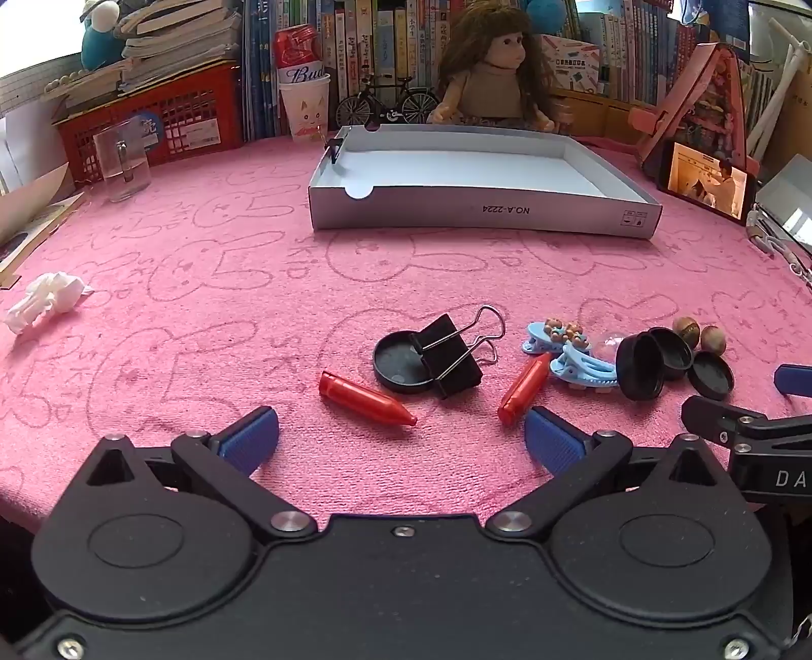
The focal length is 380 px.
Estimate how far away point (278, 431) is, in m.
0.147
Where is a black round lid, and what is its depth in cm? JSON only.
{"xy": [399, 367], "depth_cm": 17.7}
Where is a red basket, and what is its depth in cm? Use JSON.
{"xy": [190, 113], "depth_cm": 47.3}
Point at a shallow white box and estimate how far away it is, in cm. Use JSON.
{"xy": [401, 175], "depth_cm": 37.3}
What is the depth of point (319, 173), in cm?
30.3
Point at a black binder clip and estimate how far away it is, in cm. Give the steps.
Position in the image: (449, 363)
Opposite edges: (450, 316), (481, 376)
Size in pixels = sqrt((481 - 450)**2 + (376 - 316)**2) = 68 px
Physical size ~ 3.0 cm
Depth = focal length * physical size / size in pixels = 380 * 3.0 / 68 = 16.8 cm
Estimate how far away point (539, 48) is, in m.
0.439
